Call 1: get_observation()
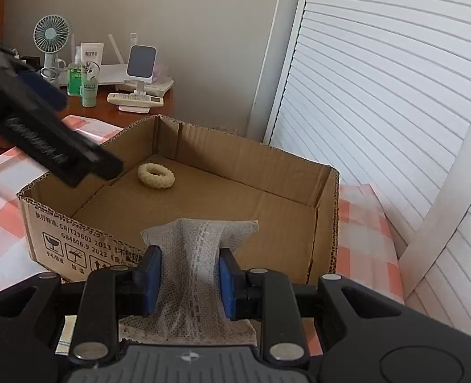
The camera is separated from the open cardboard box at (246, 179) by 18in.
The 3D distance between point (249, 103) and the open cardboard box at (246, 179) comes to 27in.
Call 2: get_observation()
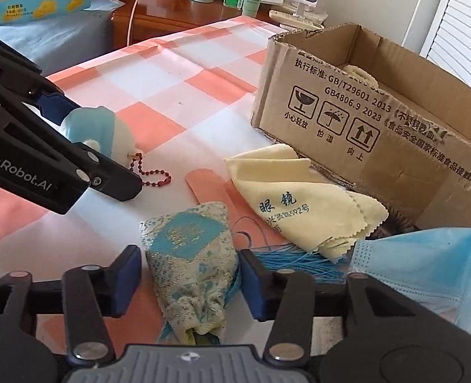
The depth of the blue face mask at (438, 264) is 7in.
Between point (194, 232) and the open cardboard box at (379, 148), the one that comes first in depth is point (194, 232).
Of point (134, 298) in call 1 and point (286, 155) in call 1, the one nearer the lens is point (134, 298) in call 1.
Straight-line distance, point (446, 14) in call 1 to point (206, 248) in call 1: 19in.
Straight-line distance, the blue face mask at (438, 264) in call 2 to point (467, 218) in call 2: 2in.
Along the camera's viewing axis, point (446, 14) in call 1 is 14in out.
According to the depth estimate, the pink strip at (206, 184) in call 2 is 9in from the camera.
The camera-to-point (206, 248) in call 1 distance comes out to 5in.
